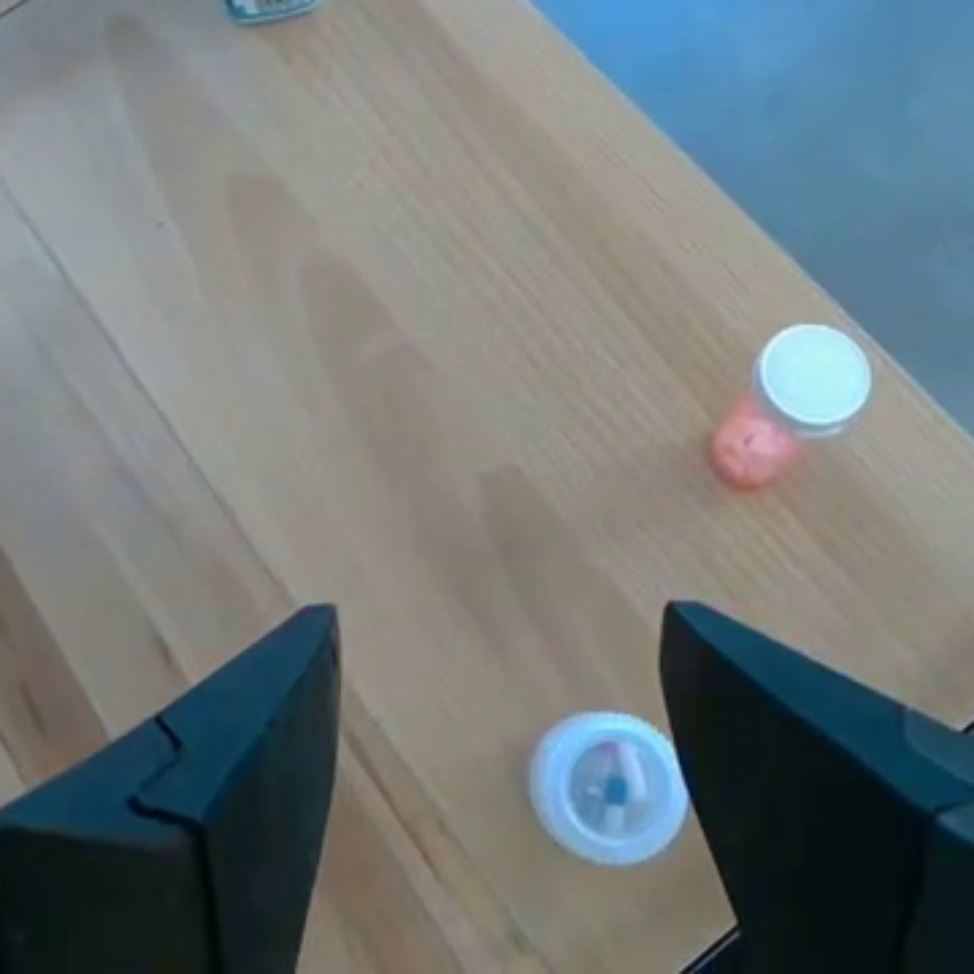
I want to add a text label beside the pink bottle at pixel x=802, y=404 on its side facing the gripper. Should it go to the left or right of the pink bottle at pixel x=802, y=404?
left
If someone looked at this image through the back of the sheet, on which side of the white cap at pixel x=610, y=796 would they see the pink bottle at pixel x=802, y=404, left or right?
left
